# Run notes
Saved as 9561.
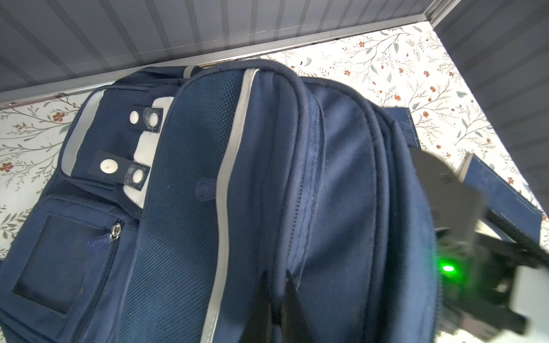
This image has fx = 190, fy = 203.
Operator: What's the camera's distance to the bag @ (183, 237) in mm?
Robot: Approximately 125 millimetres
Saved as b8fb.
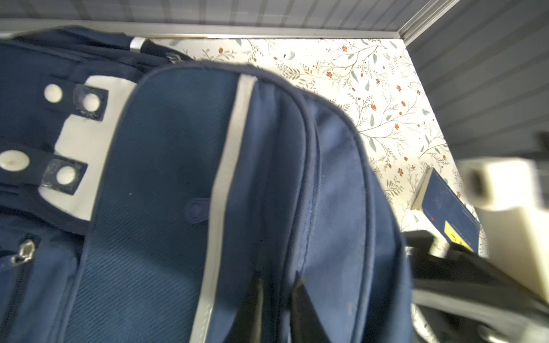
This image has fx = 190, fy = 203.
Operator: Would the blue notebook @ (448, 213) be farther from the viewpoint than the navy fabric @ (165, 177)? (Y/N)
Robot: Y
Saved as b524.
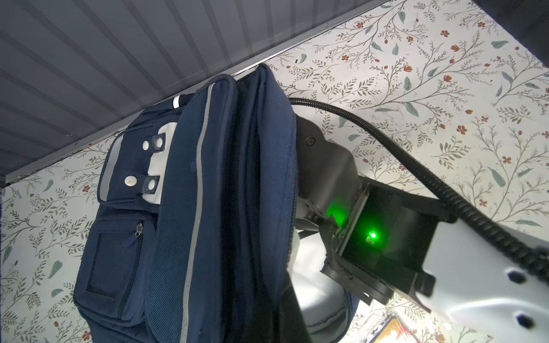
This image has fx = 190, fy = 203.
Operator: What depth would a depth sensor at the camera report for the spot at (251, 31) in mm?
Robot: Approximately 419 millimetres
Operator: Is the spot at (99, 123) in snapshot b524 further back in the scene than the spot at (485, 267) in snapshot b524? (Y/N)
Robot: Y
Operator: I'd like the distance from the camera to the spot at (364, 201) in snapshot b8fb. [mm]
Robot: Approximately 94 millimetres
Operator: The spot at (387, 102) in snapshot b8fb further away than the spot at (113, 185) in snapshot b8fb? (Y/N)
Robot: Y
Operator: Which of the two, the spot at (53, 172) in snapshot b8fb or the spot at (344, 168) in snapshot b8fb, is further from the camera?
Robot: The spot at (53, 172) in snapshot b8fb
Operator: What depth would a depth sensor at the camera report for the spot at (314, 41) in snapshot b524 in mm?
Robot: Approximately 439 millimetres
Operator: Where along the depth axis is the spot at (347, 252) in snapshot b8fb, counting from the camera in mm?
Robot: Approximately 89 millimetres
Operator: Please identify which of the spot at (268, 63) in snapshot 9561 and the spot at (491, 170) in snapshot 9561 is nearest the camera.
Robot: The spot at (268, 63) in snapshot 9561
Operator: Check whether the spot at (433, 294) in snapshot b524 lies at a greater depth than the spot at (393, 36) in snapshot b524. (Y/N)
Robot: N
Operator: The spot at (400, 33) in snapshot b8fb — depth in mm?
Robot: Approximately 575 millimetres
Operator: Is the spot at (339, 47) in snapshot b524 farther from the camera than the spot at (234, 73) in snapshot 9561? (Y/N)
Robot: Y
